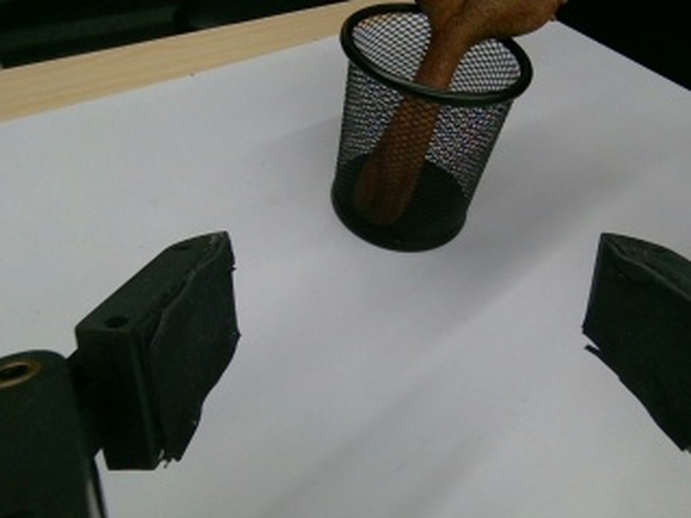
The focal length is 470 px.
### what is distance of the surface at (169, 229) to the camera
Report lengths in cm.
It's roughly 26 centimeters from the lens.

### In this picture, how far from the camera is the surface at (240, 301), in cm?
It's 23 centimeters away.

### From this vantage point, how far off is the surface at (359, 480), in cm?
Maybe 18 centimeters.

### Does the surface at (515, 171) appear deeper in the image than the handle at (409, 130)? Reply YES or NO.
YES.

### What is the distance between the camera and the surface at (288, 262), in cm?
Approximately 25 centimeters.

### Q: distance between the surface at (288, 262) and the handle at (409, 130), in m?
They're about 0.09 meters apart.

